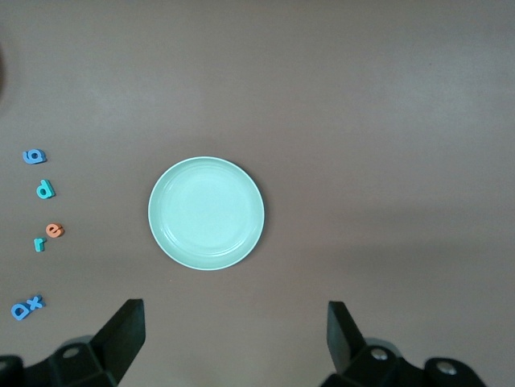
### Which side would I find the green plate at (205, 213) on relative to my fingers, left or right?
It's left for the green plate at (205, 213).

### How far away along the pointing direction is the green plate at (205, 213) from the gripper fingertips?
38.9cm more.

